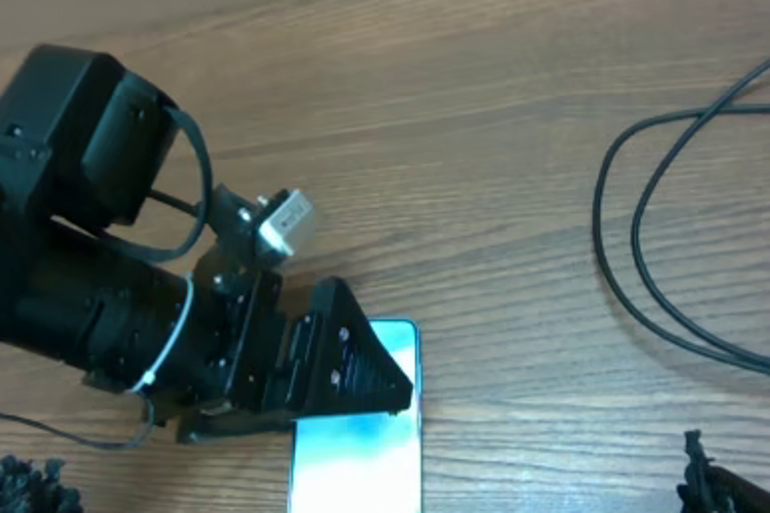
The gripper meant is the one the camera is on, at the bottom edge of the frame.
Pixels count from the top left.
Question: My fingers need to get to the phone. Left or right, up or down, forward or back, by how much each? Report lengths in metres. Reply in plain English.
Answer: The phone is 0.013 meters left, 0.215 meters down and 0.209 meters forward.

